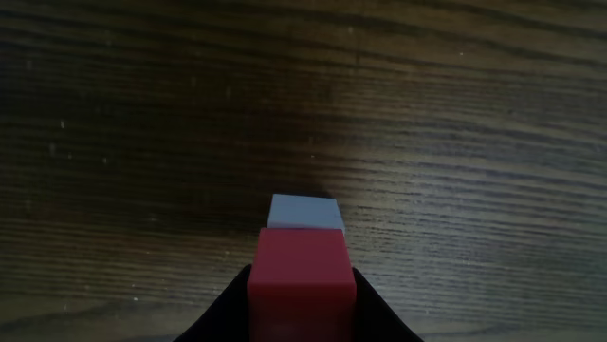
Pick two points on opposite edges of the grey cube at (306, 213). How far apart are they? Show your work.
Physical size ≈ 2.7 cm
Opposite edges: (269, 210), (342, 216)
Size in the image = √((342 - 269)² + (216 - 210)²) = 73 px
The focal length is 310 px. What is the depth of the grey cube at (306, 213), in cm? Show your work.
Depth = focal length · physical size / size in the image = 310 · 2.7 / 73 = 11.5 cm
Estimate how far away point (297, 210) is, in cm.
11.4
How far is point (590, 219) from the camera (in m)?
0.130
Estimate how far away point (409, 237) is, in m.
0.132
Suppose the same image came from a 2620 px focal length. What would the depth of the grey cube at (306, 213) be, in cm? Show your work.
Depth = focal length · physical size / size in the image = 2620 · 2.7 / 73 = 96.9 cm
